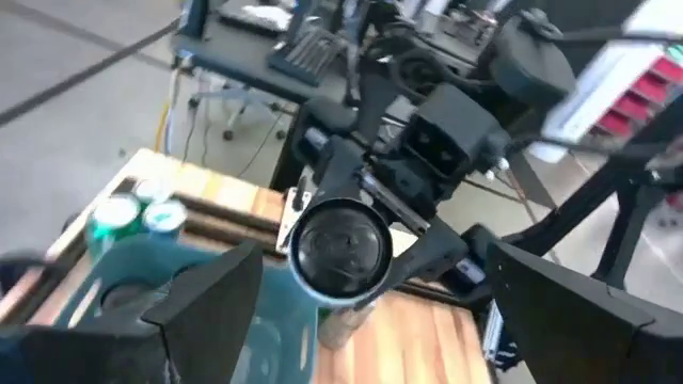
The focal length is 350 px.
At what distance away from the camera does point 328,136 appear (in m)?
0.26

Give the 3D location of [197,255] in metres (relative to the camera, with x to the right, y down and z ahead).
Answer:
(-0.199, 0.082, 0.468)

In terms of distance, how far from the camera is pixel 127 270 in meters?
0.45

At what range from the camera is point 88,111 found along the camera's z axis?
6.344 feet

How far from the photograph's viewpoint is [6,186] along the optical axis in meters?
1.44

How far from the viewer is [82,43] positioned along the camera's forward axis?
7.816 ft

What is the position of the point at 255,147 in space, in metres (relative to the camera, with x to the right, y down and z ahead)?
(-0.578, -0.311, 2.247)

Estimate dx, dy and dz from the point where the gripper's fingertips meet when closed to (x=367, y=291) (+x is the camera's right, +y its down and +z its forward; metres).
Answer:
(0.002, 0.030, 0.067)

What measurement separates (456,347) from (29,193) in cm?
176.8

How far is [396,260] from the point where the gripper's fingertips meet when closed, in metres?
0.12

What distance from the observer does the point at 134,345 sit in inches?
2.03

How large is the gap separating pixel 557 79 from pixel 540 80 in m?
0.02

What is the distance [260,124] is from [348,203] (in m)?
2.41

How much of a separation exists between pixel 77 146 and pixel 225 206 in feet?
5.10

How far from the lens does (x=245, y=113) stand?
8.177ft

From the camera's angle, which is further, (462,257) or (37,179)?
(37,179)

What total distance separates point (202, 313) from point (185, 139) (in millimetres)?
2209

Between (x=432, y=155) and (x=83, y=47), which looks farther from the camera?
(x=83, y=47)

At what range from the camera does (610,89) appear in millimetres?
3578

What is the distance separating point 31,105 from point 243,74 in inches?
67.03

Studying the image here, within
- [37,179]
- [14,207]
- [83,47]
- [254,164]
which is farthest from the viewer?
[83,47]

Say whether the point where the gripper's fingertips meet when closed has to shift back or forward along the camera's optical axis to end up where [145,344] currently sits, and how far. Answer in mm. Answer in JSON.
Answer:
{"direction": "back", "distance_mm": 56}

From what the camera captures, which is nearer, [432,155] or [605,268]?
[432,155]

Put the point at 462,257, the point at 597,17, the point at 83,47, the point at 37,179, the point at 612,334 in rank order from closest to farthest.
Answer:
the point at 612,334
the point at 462,257
the point at 37,179
the point at 83,47
the point at 597,17

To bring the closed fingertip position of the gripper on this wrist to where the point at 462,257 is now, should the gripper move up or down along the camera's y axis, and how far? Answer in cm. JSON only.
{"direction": "down", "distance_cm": 2.2}

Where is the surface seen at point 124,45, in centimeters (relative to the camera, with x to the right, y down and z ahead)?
(-164.7, -112.4, 255.7)

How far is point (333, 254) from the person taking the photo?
18.0 cm
